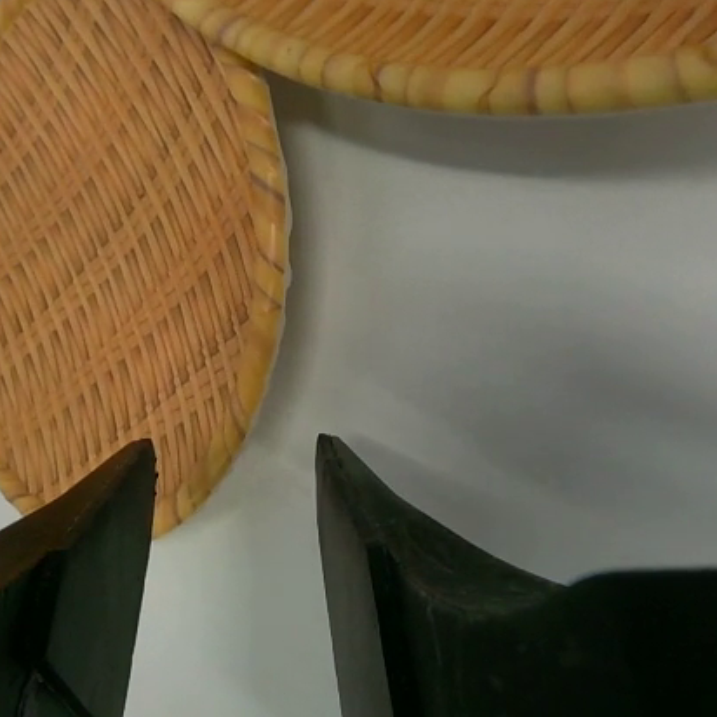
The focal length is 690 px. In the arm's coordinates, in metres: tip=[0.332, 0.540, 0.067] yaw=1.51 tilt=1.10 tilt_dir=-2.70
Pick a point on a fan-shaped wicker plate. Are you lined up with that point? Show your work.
Fan-shaped wicker plate: pixel (107, 228)
Where the gripper would land if lowered vertically: (326, 443)
Gap right in the image: about -0.069 m
Gap up in the image: about 0.062 m
Image right, in the arm's axes = (cos(yaw), sin(yaw)) = (cos(1.51), sin(1.51)) = (0.061, 0.998)
Image up, in the arm's axes = (-sin(yaw), cos(yaw)) = (-0.998, 0.061)
Move = gap right * image right + gap up * image up = -0.069 * (0.061, 0.998) + 0.062 * (-0.998, 0.061) = (-0.066, -0.065) m
Target = tip + move = (0.332, 0.540) + (-0.066, -0.065) = (0.266, 0.475) m
Length of the move = sqrt((-0.066)^2 + (-0.065)^2) = 0.093 m
Lined up (within 0.02 m)? 0.093 >= 0.02, so no
